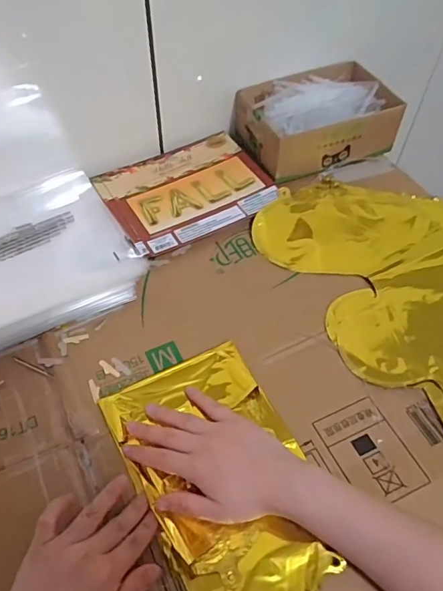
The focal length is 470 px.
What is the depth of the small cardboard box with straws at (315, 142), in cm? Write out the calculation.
Endpoints: (237, 142), (399, 97)
Real size ~ 22.9 cm
Size in the image = sqrt((399 - 237)**2 + (142 - 97)**2) = 168 px
Depth = focal length * real size / size in the image = 470 * 22.9 / 168 = 64.1 cm
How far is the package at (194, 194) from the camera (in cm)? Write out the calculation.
Endpoints: (116, 220), (261, 169)
Real size ~ 20.1 cm
Size in the image = sqrt((261 - 116)**2 + (220 - 169)**2) = 154 px
Depth = focal length * real size / size in the image = 470 * 20.1 / 154 = 61.3 cm
